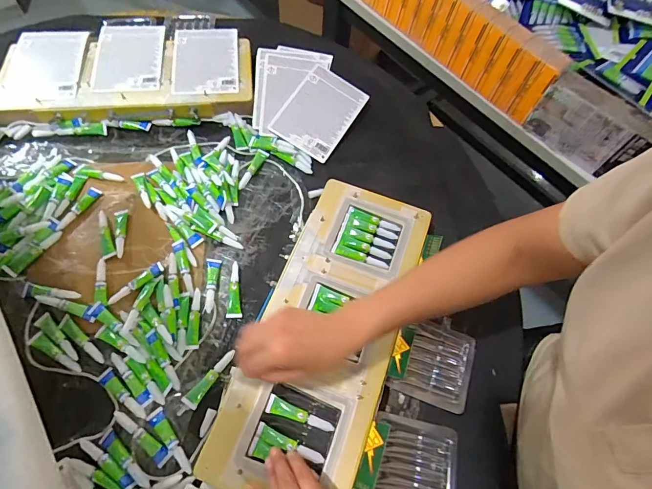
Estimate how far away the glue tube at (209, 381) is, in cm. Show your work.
Edge pixels: (234, 349), (186, 406)
Physical span ≈ 9.4 cm
Span in pixels = √((234 − 186)² + (406 − 349)²) = 75 px
Focal length ≈ 390 px
Depth = focal length × physical span / span in pixels = 390 × 9.4 / 75 = 48.9 cm
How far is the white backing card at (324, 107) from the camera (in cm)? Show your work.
Edge pixels: (343, 79), (296, 147)
Physical span ≈ 14.7 cm
Span in pixels = √((343 − 296)² + (147 − 79)²) = 83 px
Depth = focal length × physical span / span in pixels = 390 × 14.7 / 83 = 69.1 cm
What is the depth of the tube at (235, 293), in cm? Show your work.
Edge pixels: (234, 261), (234, 318)
Physical span ≈ 8.1 cm
Span in pixels = 318 − 261 = 57 px
Depth = focal length × physical span / span in pixels = 390 × 8.1 / 57 = 55.4 cm
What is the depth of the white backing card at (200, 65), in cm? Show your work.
Edge pixels: (172, 61), (238, 61)
Physical span ≈ 12.0 cm
Span in pixels = 238 − 172 = 66 px
Depth = focal length × physical span / span in pixels = 390 × 12.0 / 66 = 70.9 cm
